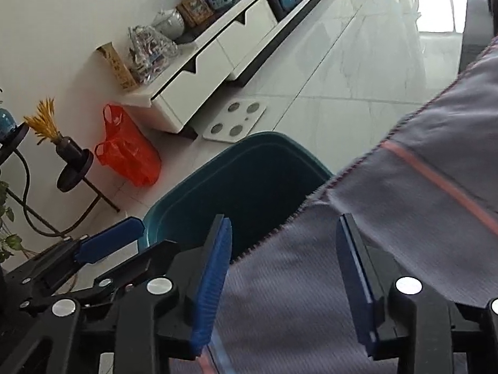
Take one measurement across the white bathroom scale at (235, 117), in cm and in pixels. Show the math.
True size ≈ 28.6 cm
Edge pixels: (216, 141), (255, 100)
Size in the image = √((255 - 216)² + (141 - 100)²) = 57 px
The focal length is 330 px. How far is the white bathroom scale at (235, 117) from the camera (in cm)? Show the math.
Depth = focal length · true size / size in the image = 330 · 28.6 / 57 = 165.6 cm
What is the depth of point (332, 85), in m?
1.47
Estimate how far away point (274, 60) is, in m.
1.86
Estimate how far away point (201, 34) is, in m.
1.53
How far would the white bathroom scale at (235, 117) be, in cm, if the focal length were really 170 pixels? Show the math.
Depth = focal length · true size / size in the image = 170 · 28.6 / 57 = 85.3 cm
